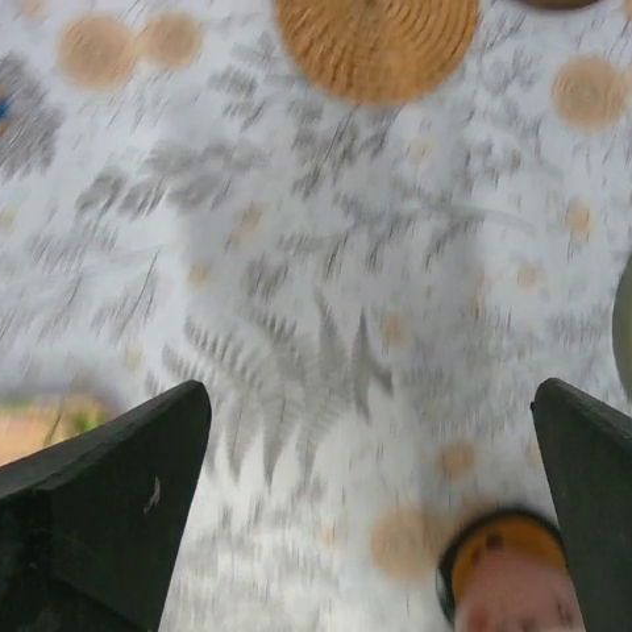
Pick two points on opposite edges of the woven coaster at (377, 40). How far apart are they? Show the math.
Real span: about 9.2 cm
Edge pixels: (289, 52), (464, 52)
Span in pixels = 464 - 289 = 175 px
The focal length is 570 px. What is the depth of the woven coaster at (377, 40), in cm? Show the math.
Depth = focal length * real span / span in pixels = 570 * 9.2 / 175 = 30.0 cm
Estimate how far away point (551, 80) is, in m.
0.302
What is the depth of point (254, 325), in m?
0.309
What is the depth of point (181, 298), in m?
0.307
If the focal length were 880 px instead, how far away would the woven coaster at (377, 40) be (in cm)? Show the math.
Depth = focal length * real span / span in pixels = 880 * 9.2 / 175 = 46.3 cm
